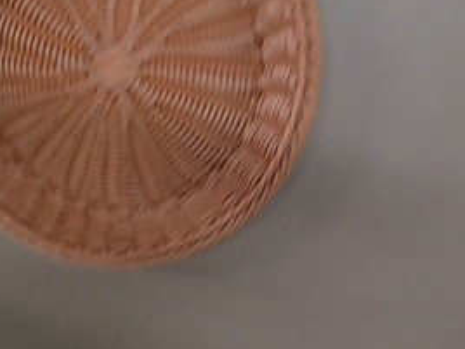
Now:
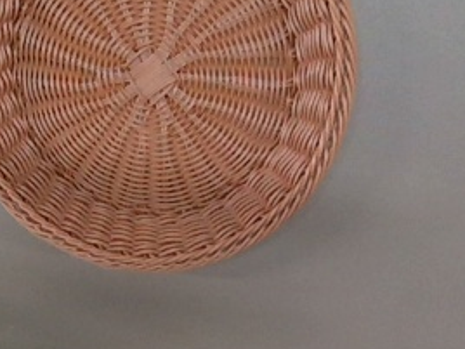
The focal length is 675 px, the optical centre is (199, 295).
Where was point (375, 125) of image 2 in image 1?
[340, 134]
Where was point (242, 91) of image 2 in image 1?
[205, 89]
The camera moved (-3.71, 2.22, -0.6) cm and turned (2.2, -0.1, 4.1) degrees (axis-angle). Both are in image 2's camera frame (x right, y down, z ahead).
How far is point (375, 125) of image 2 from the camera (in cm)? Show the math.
Same point in image 1: (340, 134)
Lens distortion: small
With the camera's turn undone = (340, 134) rotated by (-2.2, 0.1, -4.1) degrees = (329, 151)
Shift in x = 329 - 375 = -46 px
Pixels from centre = 329 - 199 = 130 px
Depth = (focal length * move right - pixels from centre * move ahead) / shift = (675 * (-3.71) - 130 * (-0.6)) / (-46) = (-2504.25 - (-78)) / (-46) = -2426.25 / (-46) = 52.7 cm
